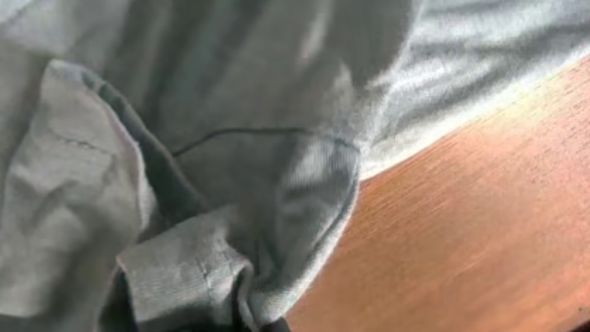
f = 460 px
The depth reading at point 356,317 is 251 mm.
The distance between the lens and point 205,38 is 138 mm.
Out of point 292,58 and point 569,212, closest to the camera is point 292,58.
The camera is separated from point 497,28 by 169 mm.
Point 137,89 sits 139 mm from the camera.
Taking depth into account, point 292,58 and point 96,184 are 73 mm apart.
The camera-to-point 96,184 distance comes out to 140 mm.
